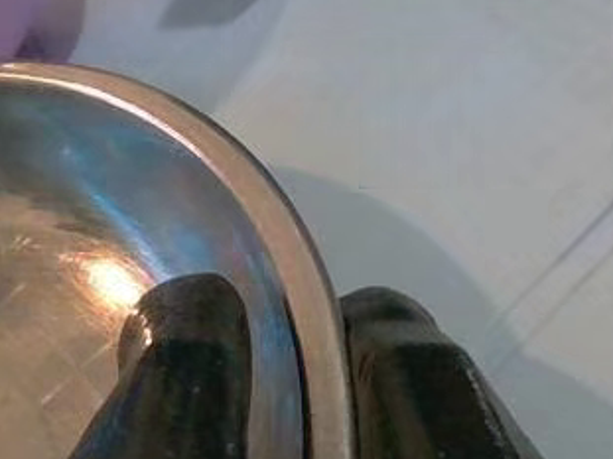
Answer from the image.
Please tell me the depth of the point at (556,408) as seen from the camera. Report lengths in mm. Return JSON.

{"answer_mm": 99}

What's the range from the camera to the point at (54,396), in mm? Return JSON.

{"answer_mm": 128}

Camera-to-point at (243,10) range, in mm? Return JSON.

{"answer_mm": 188}

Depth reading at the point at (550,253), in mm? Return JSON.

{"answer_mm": 115}

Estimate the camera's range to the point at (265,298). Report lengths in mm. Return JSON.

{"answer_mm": 101}

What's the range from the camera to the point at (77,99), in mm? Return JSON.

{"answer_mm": 129}

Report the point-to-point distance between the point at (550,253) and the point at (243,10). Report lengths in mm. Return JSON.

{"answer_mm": 103}

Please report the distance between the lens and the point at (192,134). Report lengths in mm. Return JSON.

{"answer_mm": 118}

